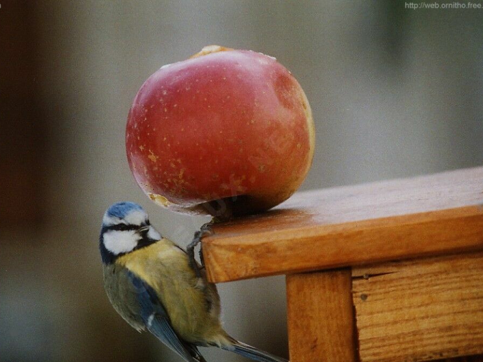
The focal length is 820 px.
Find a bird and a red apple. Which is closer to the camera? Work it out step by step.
Bird: pixel (165, 290), depth ≈ 39.2 cm
Red apple: pixel (220, 133), depth ≈ 32.1 cm
Comparison: 32.1 < 39.2
Closer: red apple
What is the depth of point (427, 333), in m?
0.28
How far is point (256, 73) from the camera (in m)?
0.33
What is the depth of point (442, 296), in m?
0.28
